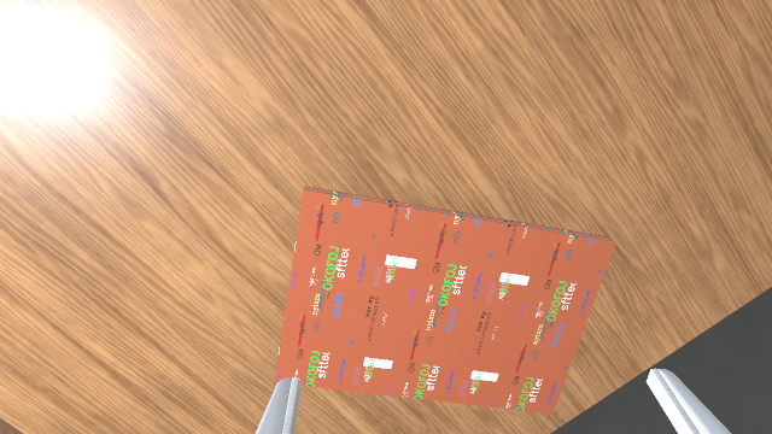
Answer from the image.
The fingertips would come level with the book at pixel (436,303) after a forward move of twenty-two centimetres.
Of the point at (654,309) and the point at (479,68), the fingertips are closer to the point at (479,68).
The TCP must translate sideways to align with the point at (390,136), by one centimetre to the left.
For the fingertips to be even with the point at (390,136), the arm must advance twenty-five centimetres.
